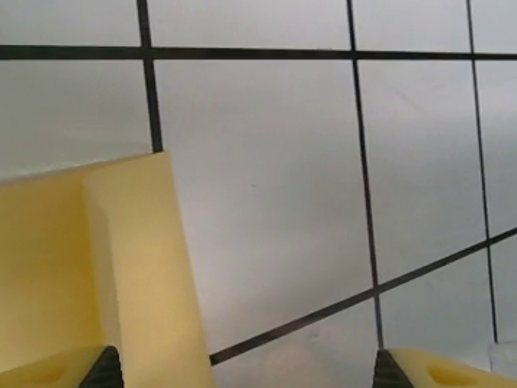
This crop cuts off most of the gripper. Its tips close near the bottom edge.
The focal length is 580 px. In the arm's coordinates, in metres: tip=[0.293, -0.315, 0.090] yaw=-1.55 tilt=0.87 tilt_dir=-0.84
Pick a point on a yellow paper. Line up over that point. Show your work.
Yellow paper: at (44, 266)
Going straight down, the gripper lands at: (46, 307)
Gap right in the picture ≈ -0.001 m
Gap up in the picture ≈ 0.010 m
Picture right, in the arm's axes = (cos(yaw), sin(yaw)) = (cos(-1.55), sin(-1.55)) = (0.021, -1.000)
Picture up, in the arm's axes = (-sin(yaw), cos(yaw)) = (1.000, 0.021)
Move = gap right × picture right + gap up × picture up = -0.001 × (0.021, -1.000) + 0.010 × (1.000, 0.021) = (0.010, 0.001) m
New position = tip + move = (0.293, -0.315) + (0.010, 0.001) = (0.303, -0.314) m
Length of the move = √(0.010² + 0.001²) = 0.010 m
Already lined up (within 0.02 m)? 0.010 < 0.02, so yes
